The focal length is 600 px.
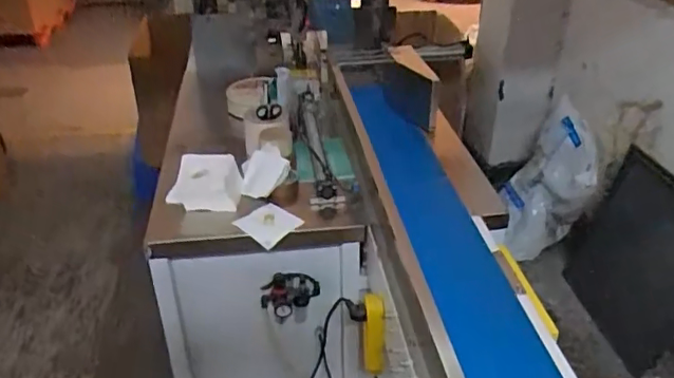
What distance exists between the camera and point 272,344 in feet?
4.999

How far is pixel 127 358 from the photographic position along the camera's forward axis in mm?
2107

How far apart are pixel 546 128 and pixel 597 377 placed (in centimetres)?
103.9

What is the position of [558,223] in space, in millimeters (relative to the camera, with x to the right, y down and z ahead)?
(891, 138, 2398)

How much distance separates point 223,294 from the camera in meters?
1.471

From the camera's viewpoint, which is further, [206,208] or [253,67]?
[253,67]

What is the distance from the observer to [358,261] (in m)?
1.364

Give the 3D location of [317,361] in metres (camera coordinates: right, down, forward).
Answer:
(-0.050, 0.445, 1.535)

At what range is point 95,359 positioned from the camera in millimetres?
2109

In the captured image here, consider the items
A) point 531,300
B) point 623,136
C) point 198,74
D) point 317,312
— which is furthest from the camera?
point 198,74

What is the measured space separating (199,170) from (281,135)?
0.718ft

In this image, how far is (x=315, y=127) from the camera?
1676 mm

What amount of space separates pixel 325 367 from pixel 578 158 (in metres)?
1.380

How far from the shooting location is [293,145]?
1.429 m

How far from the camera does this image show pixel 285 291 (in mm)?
1384

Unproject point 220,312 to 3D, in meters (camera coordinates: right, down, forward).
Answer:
(-0.293, 0.309, 1.495)

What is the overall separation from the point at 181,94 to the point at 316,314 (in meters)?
1.285

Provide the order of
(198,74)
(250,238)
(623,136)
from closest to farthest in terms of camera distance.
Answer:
1. (250,238)
2. (623,136)
3. (198,74)

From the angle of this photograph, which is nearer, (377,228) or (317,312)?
(377,228)

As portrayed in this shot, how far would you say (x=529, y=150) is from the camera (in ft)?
9.036

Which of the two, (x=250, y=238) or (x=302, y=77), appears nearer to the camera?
(x=250, y=238)

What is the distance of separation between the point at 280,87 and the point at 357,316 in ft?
2.446

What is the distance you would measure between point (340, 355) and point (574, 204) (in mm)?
1242
